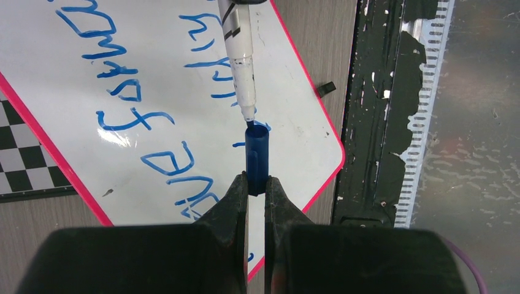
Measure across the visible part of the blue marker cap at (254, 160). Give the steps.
Real size ~ 1.1 cm
Opposite edges: (246, 160), (268, 160)
Size in the image = 268 - 246 = 22 px
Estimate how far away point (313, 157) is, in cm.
34.8
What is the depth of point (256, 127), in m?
0.12
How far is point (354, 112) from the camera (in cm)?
40.5
